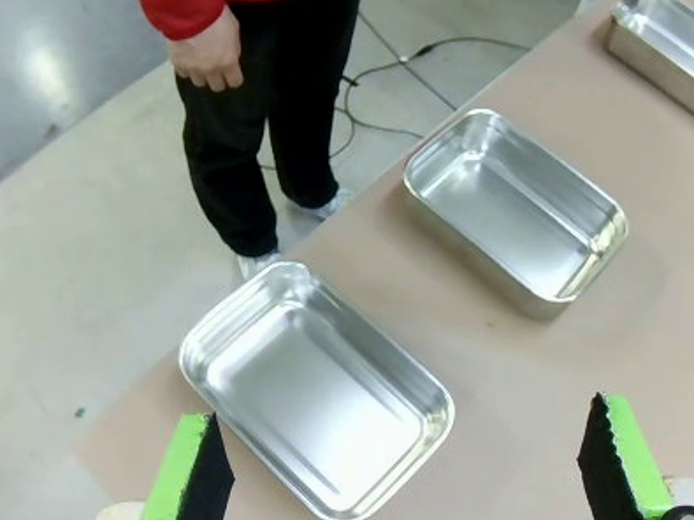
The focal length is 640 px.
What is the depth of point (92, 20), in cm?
195.3
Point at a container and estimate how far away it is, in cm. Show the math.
Pixel: (515, 209)
Opposite edges: (434, 137), (593, 278)
Apparent size = √((593 - 434)² + (278 - 137)²) = 213 px
True size ≈ 19.0 cm
Distance from the camera = focal length × true size / apparent size = 640 × 19.0 / 213 = 57.1 cm
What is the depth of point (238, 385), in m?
0.49
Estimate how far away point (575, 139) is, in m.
0.64
